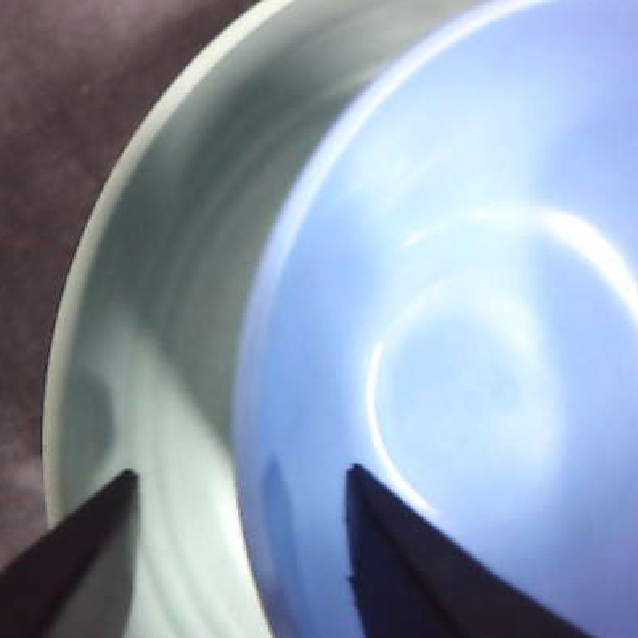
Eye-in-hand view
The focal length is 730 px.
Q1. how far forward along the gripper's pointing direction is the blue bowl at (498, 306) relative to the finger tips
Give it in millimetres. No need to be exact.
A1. 43 mm.

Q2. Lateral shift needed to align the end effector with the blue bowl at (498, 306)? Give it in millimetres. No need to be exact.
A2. Right: 54 mm.

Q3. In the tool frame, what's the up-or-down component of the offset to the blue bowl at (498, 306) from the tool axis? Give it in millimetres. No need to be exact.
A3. Up: 18 mm.

